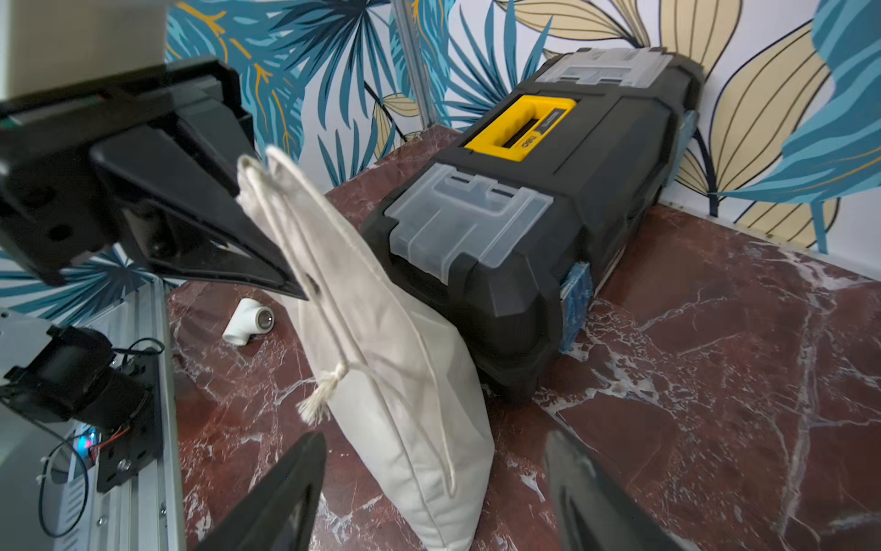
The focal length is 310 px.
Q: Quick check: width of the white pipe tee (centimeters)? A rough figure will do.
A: 6
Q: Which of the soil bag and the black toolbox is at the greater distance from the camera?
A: black toolbox
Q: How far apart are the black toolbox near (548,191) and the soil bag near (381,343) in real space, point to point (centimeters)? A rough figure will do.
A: 19
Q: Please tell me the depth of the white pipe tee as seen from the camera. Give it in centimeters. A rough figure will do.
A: 47
